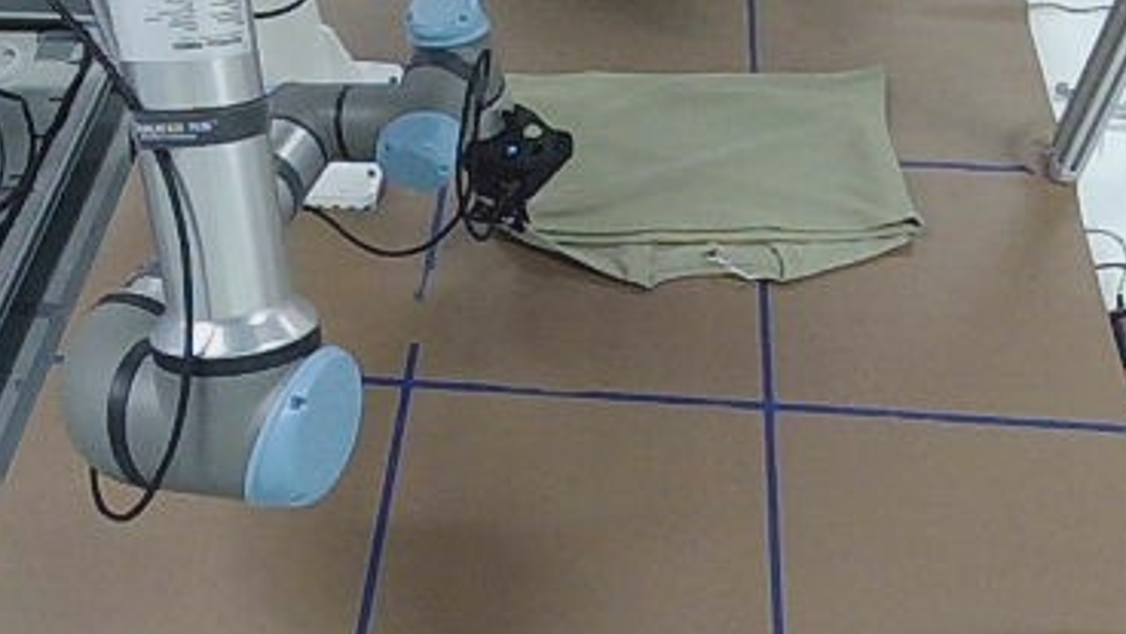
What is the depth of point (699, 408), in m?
1.233
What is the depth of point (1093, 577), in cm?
111.5
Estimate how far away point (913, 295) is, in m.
1.333
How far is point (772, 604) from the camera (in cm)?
109.7
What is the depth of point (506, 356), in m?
1.271
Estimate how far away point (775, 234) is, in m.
1.374
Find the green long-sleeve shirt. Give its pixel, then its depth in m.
(665, 176), 1.430 m
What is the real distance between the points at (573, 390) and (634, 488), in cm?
14.4
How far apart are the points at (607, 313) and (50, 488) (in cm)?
63.0
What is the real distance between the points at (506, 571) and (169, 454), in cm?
41.8
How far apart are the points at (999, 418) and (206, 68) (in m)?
0.907
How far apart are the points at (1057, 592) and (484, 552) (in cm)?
56.4
